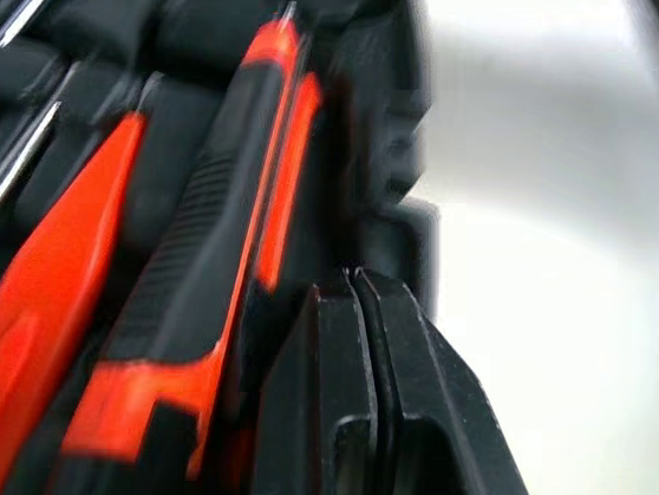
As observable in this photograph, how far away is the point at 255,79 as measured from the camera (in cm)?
10.6

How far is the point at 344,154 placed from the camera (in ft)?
0.40

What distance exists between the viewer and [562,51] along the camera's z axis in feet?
0.72

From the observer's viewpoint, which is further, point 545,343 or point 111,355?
point 545,343

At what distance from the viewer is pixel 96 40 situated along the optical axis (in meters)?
0.12

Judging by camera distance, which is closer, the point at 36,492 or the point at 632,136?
the point at 36,492

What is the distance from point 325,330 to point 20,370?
5.2cm

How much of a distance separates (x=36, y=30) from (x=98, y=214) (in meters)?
0.07

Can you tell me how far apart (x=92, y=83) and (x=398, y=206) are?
82 mm

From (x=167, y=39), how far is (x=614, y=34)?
8.89 inches

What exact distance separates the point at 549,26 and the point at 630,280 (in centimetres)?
14.5

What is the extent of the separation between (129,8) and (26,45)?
3.0 centimetres

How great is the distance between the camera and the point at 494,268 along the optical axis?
0.14 meters

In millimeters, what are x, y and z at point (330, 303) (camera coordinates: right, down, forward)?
(0, 9, 74)

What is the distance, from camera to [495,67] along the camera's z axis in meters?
0.20

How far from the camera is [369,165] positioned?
113 mm

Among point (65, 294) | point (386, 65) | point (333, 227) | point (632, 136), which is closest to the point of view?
point (65, 294)

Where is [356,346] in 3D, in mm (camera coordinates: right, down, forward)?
(4, 14, 64)

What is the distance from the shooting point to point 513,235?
0.15 metres

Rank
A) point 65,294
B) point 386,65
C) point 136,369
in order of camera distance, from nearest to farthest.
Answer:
1. point 136,369
2. point 65,294
3. point 386,65

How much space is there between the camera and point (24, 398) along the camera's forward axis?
7.3cm

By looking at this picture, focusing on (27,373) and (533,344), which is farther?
(533,344)

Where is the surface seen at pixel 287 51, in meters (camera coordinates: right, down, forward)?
(-0.011, -0.049, 0.116)
